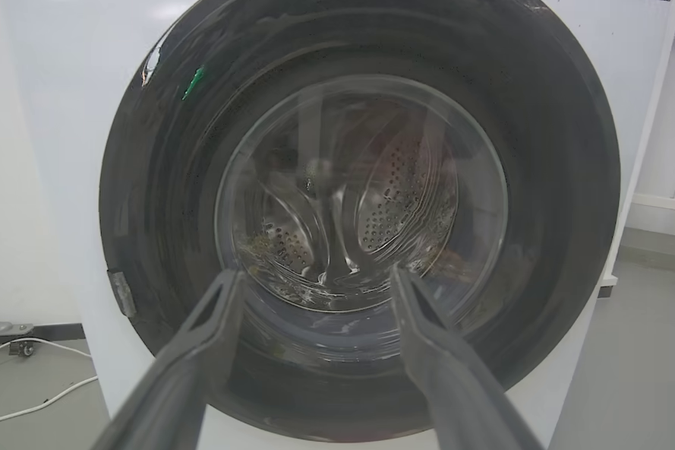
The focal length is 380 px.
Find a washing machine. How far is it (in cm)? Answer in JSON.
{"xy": [308, 140], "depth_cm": 36.8}
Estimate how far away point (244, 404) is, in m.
0.417
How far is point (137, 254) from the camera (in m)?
0.344
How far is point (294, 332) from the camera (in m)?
0.447
